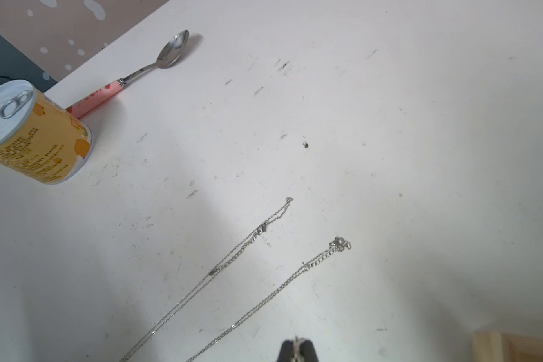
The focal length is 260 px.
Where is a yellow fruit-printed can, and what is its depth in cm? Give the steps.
Pixel: (18, 129)
Edge pixels: (12, 169), (45, 96)
Apparent span = sqrt((45 - 12)**2 + (169 - 96)**2) = 80 px
Physical span ~ 7.1 cm
Distance from the camera = focal length * physical span / apparent span = 260 * 7.1 / 80 = 23.1 cm
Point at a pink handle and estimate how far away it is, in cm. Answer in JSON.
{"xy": [84, 106], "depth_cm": 30.7}
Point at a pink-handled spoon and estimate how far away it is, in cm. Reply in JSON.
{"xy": [170, 54], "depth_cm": 31.4}
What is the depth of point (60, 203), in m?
0.268
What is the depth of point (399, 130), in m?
0.221
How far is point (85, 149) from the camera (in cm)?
28.2
